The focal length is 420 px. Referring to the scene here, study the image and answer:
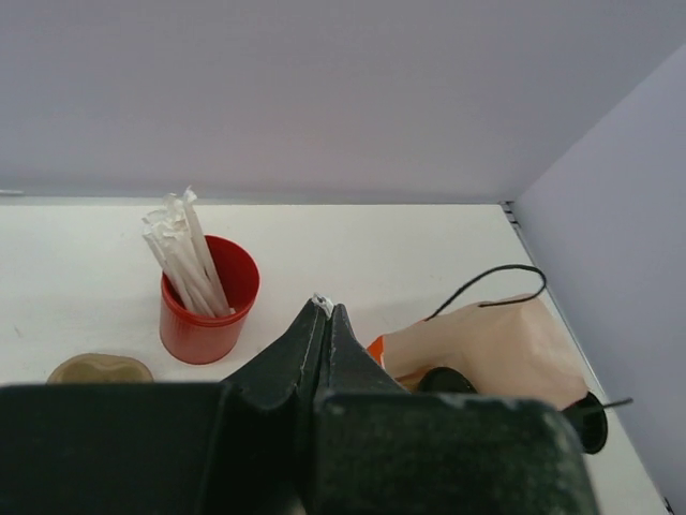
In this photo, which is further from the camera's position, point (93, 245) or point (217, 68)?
point (93, 245)

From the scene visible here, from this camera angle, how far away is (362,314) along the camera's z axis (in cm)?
69.2

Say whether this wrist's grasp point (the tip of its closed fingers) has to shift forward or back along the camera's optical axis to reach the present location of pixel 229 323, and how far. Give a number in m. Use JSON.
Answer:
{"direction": "forward", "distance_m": 0.321}

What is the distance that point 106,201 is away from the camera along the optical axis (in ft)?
2.10

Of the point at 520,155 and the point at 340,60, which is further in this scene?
the point at 520,155

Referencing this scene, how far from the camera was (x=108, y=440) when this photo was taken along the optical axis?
0.03 meters

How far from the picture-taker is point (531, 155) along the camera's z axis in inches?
33.76

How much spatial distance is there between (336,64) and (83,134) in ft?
1.12

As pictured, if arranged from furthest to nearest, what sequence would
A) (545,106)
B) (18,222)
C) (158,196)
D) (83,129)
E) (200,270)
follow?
(545,106), (158,196), (18,222), (83,129), (200,270)

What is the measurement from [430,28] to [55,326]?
1.995 ft

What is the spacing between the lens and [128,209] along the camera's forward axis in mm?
644

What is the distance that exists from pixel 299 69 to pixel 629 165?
642mm

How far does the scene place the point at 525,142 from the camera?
0.81 m

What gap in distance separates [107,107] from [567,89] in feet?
2.34

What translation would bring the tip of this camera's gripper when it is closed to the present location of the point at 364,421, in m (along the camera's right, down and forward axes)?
(0.007, -0.005, -0.118)

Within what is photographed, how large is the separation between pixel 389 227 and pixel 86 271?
1.679 ft

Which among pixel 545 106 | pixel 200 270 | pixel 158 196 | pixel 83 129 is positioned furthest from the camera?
pixel 545 106

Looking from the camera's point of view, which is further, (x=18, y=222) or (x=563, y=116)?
(x=563, y=116)

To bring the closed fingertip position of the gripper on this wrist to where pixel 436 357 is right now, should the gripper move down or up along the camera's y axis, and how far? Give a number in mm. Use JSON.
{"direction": "down", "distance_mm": 110}

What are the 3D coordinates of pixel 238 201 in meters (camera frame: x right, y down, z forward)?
(-0.175, -0.105, 0.724)

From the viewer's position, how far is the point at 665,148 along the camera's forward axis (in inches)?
28.55

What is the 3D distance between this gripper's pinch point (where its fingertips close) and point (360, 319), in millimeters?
543

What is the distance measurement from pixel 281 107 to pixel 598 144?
25.23 inches

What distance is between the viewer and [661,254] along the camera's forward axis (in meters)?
0.74

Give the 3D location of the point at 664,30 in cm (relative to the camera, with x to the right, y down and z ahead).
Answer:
(50.6, -36.2, 65.3)

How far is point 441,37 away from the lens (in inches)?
21.83

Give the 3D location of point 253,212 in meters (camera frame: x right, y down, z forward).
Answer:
(-0.149, -0.084, 0.722)
